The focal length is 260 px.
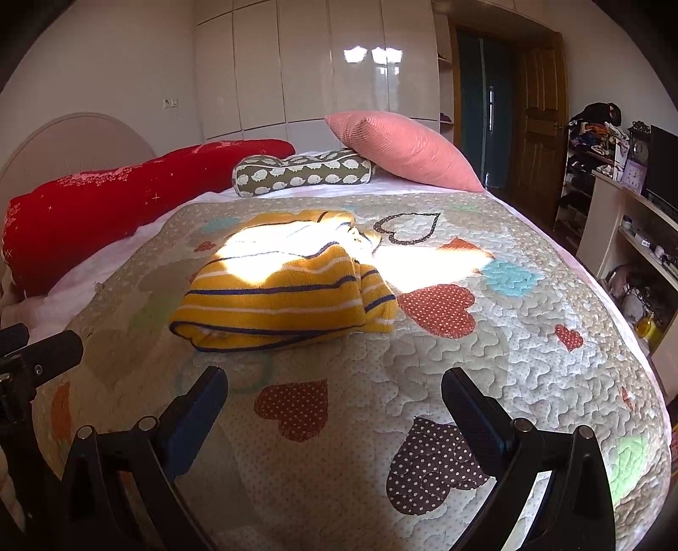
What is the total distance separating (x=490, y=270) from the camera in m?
0.31

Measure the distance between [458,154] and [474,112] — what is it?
2557mm

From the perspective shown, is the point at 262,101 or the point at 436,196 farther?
the point at 262,101

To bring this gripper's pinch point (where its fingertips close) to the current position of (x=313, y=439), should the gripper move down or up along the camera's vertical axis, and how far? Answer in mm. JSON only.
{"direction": "down", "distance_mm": 65}

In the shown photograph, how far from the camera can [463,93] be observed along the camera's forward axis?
1.97 metres

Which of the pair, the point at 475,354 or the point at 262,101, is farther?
the point at 262,101

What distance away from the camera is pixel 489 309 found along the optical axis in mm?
250

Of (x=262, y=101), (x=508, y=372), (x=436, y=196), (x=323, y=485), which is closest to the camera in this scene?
(x=323, y=485)

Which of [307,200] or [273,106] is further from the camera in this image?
[273,106]

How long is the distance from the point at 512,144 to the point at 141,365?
3.44 meters

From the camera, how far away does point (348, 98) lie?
5.376 feet

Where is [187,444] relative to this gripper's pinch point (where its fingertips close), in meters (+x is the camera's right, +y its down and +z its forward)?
(-0.048, 0.013, -0.065)

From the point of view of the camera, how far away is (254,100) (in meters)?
1.70

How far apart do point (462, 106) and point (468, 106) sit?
0.319 ft

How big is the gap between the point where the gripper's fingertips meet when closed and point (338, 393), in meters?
0.08

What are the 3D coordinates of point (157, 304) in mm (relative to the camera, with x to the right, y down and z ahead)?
(-247, 18, 304)

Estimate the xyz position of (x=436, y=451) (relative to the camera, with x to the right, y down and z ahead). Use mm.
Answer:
(69, 106, 141)

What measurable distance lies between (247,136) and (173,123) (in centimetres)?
69.1

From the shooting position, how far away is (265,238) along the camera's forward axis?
277mm

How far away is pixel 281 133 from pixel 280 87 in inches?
16.80

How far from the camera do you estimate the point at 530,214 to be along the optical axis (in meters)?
1.91

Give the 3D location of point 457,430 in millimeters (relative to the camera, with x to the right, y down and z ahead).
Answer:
(87, 98, 151)

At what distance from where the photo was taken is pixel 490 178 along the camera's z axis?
8.376 feet

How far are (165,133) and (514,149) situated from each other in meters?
3.46

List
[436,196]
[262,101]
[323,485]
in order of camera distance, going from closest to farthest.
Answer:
[323,485] < [436,196] < [262,101]

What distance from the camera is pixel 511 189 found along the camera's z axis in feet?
7.62

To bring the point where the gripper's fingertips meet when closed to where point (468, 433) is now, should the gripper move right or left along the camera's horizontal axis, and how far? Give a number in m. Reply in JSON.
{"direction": "right", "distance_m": 0.048}
